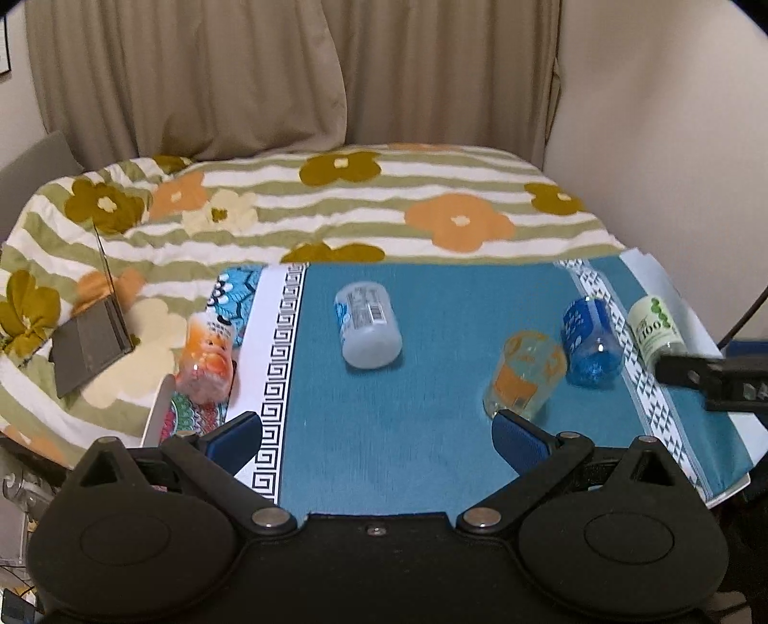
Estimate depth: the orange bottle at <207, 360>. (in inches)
12.3 inches.

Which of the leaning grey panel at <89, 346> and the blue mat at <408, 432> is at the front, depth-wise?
The blue mat.

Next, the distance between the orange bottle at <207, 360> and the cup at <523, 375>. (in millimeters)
284 millimeters.

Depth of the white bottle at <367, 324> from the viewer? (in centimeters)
33.9 centimeters.

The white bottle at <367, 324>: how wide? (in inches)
2.2 inches.

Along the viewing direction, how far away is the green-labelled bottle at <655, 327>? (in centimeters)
34.5 centimeters.

